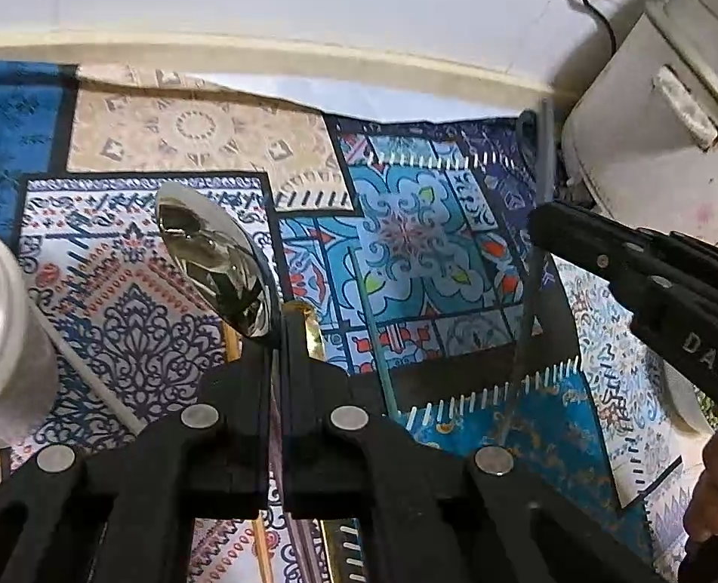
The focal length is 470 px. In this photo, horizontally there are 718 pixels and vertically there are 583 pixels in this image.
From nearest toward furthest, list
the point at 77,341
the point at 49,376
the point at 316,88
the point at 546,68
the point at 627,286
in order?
the point at 627,286
the point at 49,376
the point at 77,341
the point at 316,88
the point at 546,68

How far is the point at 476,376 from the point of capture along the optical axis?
315mm

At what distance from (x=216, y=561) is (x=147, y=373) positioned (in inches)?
4.39

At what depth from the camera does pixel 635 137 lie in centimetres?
35.7

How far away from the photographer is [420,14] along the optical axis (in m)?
0.355

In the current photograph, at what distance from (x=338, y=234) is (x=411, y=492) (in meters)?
0.268

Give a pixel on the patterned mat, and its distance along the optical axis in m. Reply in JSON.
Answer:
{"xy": [141, 350], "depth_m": 0.239}

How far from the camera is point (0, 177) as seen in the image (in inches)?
9.44

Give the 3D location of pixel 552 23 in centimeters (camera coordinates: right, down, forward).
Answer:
(21.7, -26.4, 39.9)

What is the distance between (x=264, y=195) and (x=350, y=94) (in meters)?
0.138

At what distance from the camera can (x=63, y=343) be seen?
21.8 cm

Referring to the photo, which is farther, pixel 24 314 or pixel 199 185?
pixel 199 185

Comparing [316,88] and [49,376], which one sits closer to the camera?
[49,376]

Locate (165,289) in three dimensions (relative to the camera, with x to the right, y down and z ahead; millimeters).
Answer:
(-114, 1, 259)

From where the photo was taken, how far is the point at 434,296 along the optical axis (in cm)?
33.1

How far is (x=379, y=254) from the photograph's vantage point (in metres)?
0.329

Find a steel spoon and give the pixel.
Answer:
(217,271)

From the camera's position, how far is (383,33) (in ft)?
1.200

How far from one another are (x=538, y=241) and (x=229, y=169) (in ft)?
0.736
